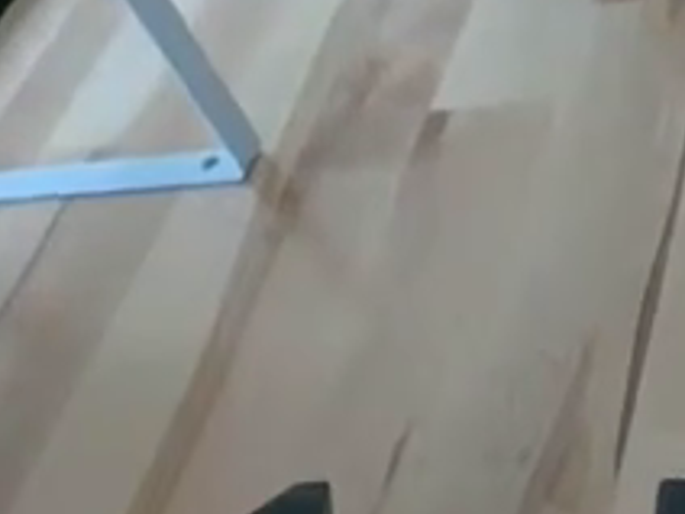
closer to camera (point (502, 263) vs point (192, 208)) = point (502, 263)
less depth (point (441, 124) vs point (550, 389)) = point (550, 389)
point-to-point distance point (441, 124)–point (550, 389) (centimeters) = 11.2
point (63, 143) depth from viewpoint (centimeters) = 42.6
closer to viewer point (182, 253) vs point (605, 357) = point (605, 357)
